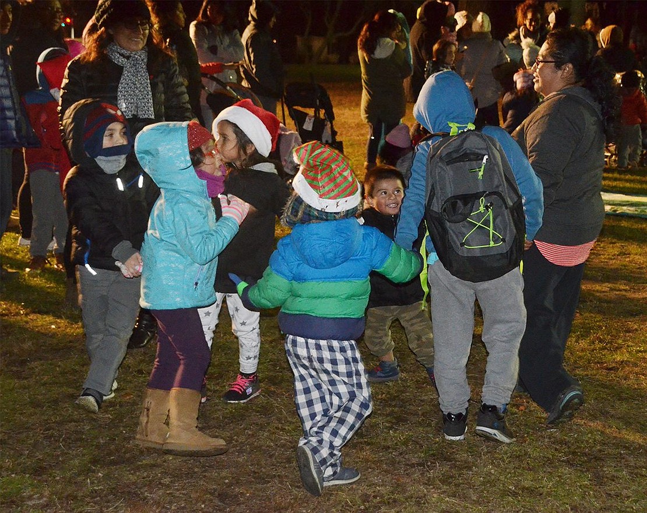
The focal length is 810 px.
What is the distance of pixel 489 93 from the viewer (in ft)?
33.6

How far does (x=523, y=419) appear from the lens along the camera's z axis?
477 cm

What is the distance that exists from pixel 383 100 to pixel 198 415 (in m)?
6.20

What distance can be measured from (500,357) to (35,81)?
19.1 ft

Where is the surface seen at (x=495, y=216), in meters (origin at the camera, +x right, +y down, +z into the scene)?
(0.84, -0.20, 3.95)

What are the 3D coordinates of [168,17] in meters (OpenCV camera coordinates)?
(-1.48, -2.27, 7.70)

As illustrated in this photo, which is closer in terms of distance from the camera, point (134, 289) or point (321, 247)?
point (321, 247)

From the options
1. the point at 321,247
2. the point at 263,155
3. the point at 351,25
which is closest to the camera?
the point at 321,247

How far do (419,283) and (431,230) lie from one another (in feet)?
3.21

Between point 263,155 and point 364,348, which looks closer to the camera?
point 263,155

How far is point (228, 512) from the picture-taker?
3.79m

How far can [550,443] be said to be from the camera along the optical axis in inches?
176

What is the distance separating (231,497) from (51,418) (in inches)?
57.8

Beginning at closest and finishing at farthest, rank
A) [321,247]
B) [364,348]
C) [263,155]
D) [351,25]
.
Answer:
[321,247] < [263,155] < [364,348] < [351,25]

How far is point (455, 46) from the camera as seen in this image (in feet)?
30.1

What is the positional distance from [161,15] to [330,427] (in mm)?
5185

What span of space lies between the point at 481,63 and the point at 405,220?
6611 mm

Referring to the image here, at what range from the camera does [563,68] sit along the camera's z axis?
452 cm

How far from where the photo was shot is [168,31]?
25.0ft

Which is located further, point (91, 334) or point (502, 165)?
point (91, 334)

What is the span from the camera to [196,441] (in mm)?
4160

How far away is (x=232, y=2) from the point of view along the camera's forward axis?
42.5ft

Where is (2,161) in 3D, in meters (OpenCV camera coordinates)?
(-2.56, -0.76, 6.45)
